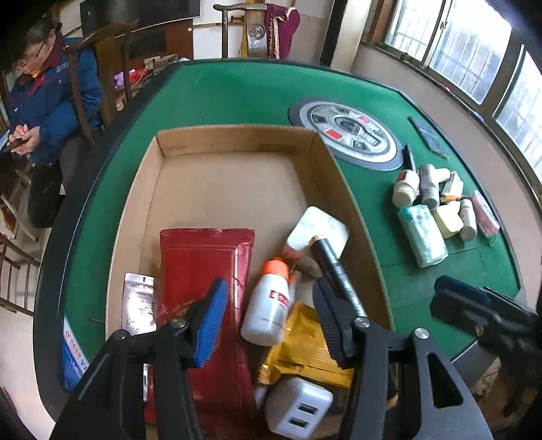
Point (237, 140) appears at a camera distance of 23.6 cm.
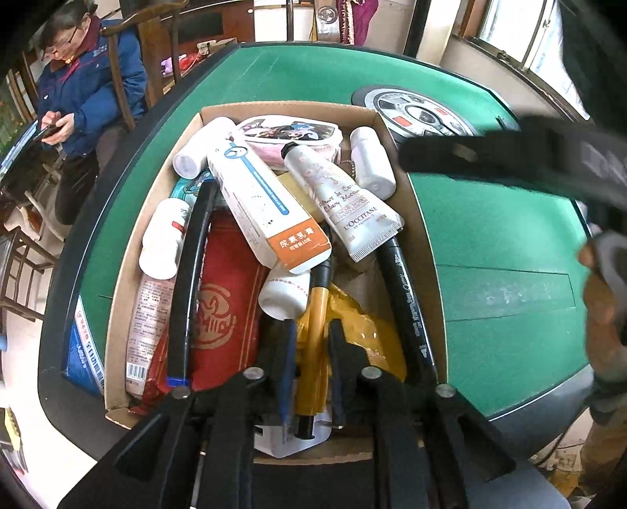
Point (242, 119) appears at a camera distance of 22.8 cm.
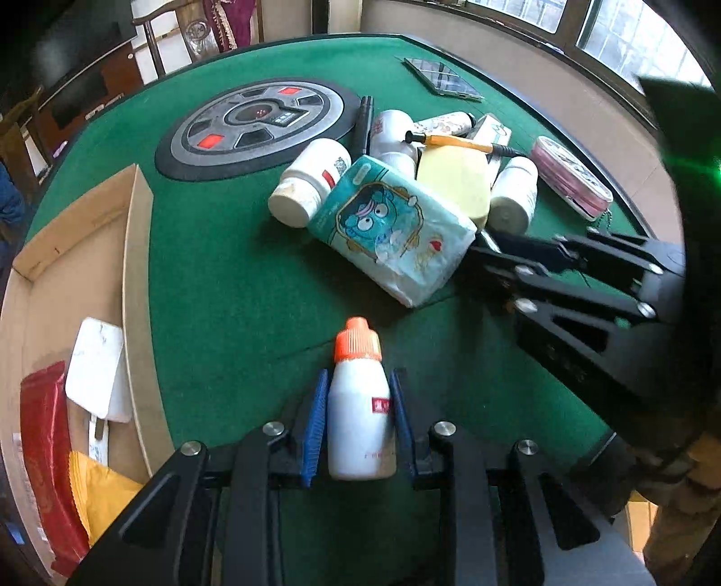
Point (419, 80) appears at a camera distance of 29.3 cm.
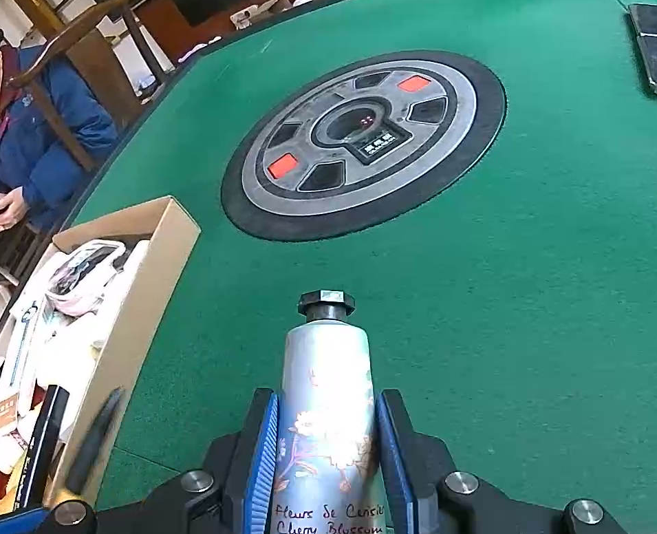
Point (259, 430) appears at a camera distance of 9.6 cm.
